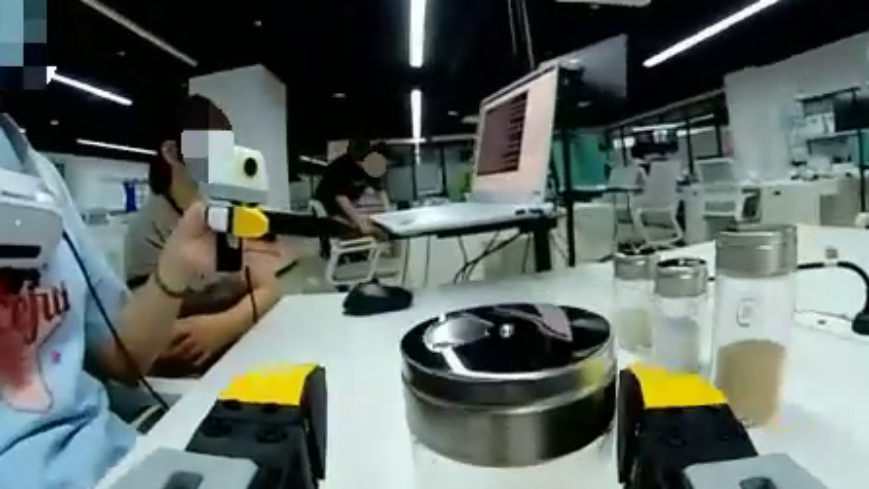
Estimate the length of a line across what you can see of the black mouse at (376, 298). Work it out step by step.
Real size ≈ 9.5 cm
Endpoints: (345, 298), (412, 298)
Size in pixels = 412 - 345 = 67 px
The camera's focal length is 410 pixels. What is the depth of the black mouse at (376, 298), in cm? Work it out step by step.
Distance from the camera = focal length · real size / size in pixels = 410 · 9.5 / 67 = 58.1 cm
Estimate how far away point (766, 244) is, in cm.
18.9
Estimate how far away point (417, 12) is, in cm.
357.7
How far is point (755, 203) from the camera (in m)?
3.001
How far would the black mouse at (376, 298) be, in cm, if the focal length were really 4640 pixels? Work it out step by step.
Distance from the camera = focal length · real size / size in pixels = 4640 · 9.5 / 67 = 657.9 cm
